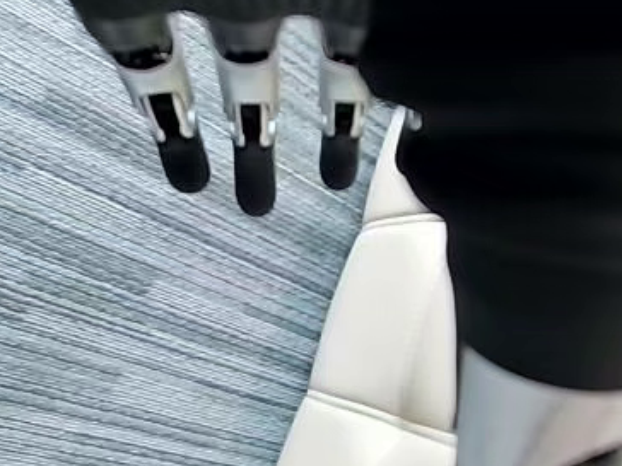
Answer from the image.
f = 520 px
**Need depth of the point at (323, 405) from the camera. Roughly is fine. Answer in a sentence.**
The camera sees the point at (323, 405) at a depth of 50 centimeters.

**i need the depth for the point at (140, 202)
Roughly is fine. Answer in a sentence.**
The image puts the point at (140, 202) at a depth of 54 centimeters.

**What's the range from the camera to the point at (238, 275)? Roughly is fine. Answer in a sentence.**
The point at (238, 275) is at a depth of 58 centimeters.

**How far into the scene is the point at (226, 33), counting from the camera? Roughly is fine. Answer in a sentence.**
Seen from the camera, the point at (226, 33) lies at a depth of 13 centimeters.

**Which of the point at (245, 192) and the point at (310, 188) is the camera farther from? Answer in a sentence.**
Measured from the camera, the farther of the point at (245, 192) and the point at (310, 188) is the point at (310, 188).

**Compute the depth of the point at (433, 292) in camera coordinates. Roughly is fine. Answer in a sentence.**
From where the picture was taken, the point at (433, 292) is about 44 centimeters away.

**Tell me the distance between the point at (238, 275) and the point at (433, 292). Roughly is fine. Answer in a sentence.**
The point at (238, 275) and the point at (433, 292) are 23 centimeters apart.

